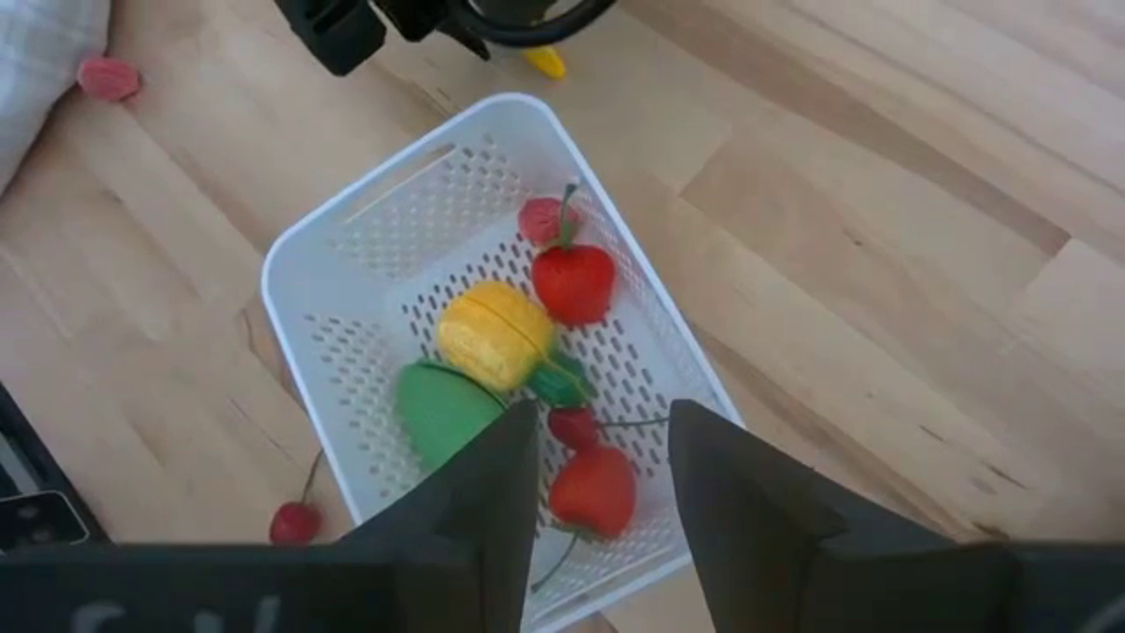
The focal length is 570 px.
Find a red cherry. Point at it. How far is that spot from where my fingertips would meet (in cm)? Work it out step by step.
Where the fingertips would meet: at (612, 418), depth ≈ 10.9 cm
Red cherry: at (294, 526), depth ≈ 31.2 cm
Ahead = object depth - fingertip depth = 31.2 - 10.9 = 20.3 cm
Right of the fingertips ≈ -15.6 cm
Down from the fingertips ≈ 9.4 cm
Total distance = sqrt(ahead^2 + right^2 + down^2) = sqrt(20.3^2 + (-15.6)^2 + 9.4^2) = 27.3 cm
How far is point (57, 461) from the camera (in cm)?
37.7
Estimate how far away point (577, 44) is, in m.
0.327
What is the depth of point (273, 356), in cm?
34.8
